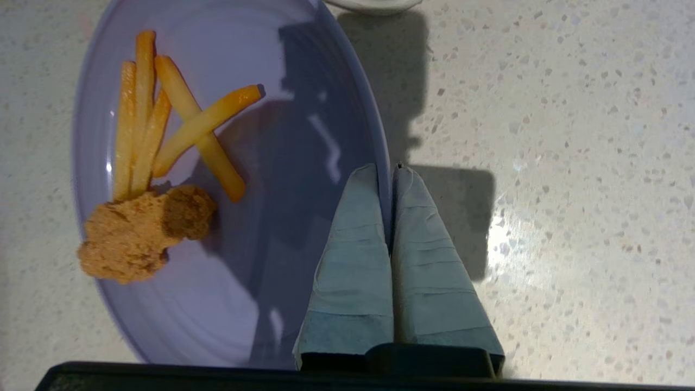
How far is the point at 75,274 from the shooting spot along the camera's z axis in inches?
8.39

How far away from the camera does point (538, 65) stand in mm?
166

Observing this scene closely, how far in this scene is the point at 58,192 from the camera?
210mm

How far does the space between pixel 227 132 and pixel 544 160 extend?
0.161 metres

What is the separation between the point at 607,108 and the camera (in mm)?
163

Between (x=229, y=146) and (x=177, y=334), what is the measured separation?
0.346 ft

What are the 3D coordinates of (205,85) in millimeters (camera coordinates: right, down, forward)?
(-76, -59, 186)

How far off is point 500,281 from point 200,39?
0.654 ft

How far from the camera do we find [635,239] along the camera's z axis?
16.6cm

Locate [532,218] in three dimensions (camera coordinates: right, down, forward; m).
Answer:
(0.091, 0.011, 0.173)

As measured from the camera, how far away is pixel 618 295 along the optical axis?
17.0 centimetres

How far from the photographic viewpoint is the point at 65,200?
21.1 cm

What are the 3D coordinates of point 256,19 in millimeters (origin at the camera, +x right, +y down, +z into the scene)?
(-45, -87, 171)

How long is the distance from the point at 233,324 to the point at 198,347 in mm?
22

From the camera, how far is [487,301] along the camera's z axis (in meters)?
0.179

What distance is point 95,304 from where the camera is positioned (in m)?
0.213

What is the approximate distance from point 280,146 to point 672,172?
0.612ft

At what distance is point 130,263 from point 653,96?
0.261 metres
